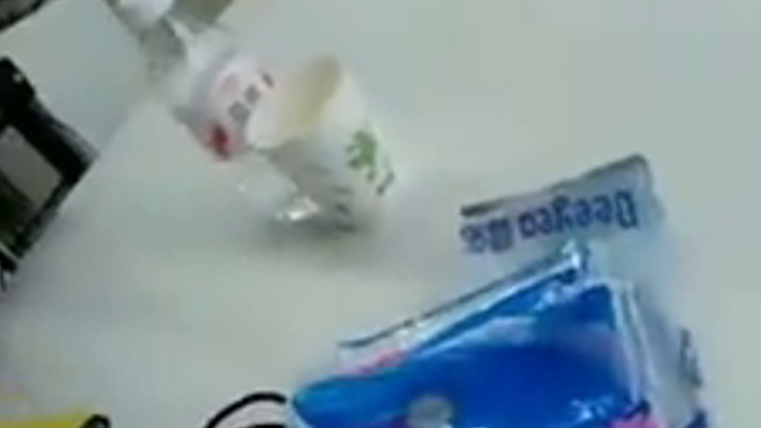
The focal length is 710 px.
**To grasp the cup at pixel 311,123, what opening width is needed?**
roughly 58mm

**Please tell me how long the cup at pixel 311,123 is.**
roughly 93mm

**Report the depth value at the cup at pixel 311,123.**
roughly 376mm

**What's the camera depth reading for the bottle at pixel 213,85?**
roughly 396mm

